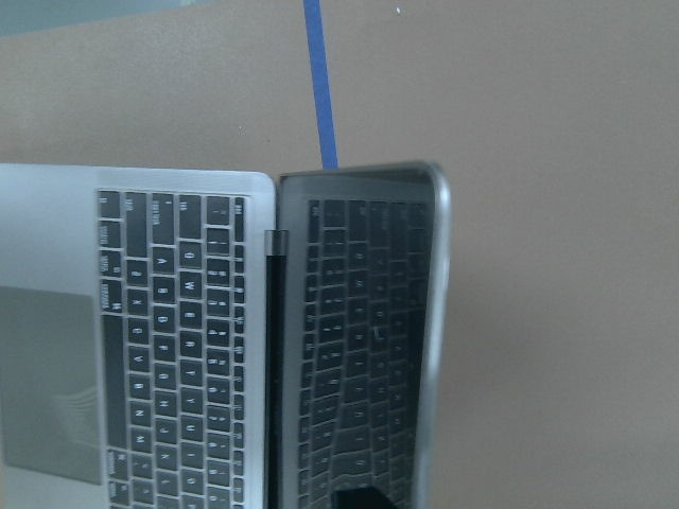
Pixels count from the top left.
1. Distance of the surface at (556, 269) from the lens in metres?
~0.320 metres.
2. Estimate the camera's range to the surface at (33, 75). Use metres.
~0.335 metres.
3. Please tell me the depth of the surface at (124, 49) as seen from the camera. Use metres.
~0.327 metres.
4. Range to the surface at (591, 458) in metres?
~0.333 metres.
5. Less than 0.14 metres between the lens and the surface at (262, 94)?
No.
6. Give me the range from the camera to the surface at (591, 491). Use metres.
~0.336 metres.
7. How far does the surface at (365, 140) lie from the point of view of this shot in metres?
~0.321 metres.
